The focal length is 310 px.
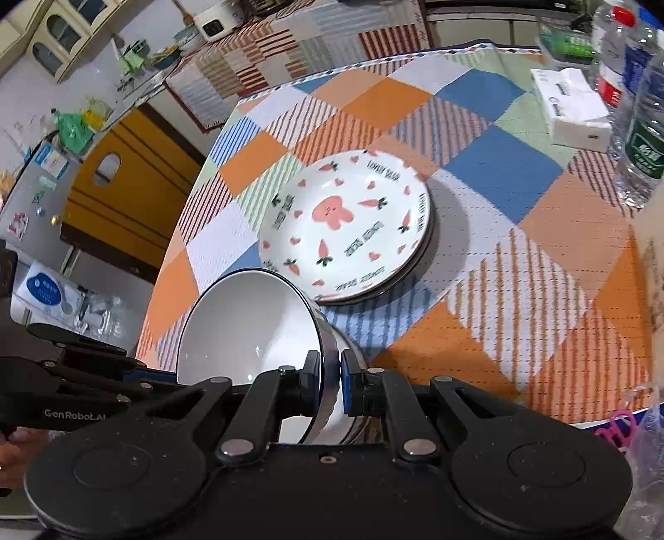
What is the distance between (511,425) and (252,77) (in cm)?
166.4

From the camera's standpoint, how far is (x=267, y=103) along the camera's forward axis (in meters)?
0.61

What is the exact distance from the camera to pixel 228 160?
563mm

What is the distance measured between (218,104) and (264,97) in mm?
1088

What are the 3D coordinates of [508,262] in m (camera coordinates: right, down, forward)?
(0.186, -0.027, 0.282)

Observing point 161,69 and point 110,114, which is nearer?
point 161,69

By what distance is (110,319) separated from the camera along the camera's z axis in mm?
1158

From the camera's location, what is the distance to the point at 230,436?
0.06 metres

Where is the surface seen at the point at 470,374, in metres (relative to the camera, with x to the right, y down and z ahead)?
(0.132, 0.080, 0.260)

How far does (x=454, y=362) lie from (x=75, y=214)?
29.83 inches

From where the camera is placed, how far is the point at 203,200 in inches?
21.31

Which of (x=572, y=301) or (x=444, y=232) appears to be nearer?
(x=572, y=301)

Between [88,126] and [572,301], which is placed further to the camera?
[88,126]

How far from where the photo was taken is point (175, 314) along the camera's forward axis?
1.480 ft

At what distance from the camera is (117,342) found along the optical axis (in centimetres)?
118.0

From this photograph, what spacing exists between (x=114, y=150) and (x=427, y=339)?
0.78 meters

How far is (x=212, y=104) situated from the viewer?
1.42 meters

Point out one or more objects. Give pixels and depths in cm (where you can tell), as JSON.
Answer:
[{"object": "yellow cabinet", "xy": [133, 187], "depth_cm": 62.8}, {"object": "white tissue box", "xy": [577, 112]}]
